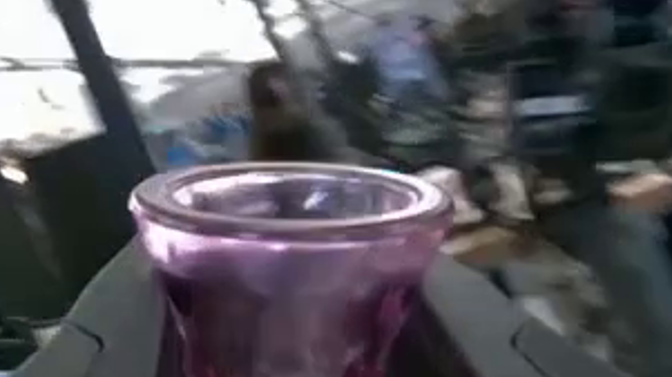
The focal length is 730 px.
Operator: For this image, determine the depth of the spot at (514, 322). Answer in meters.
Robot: 0.080 m
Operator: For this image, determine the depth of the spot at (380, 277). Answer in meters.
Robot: 0.082 m
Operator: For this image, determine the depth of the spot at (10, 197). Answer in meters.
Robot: 3.039 m
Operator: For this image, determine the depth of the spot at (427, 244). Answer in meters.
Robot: 0.084 m
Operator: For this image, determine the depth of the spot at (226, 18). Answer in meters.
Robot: 4.544 m
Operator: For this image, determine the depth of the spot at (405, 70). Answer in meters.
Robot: 3.442 m
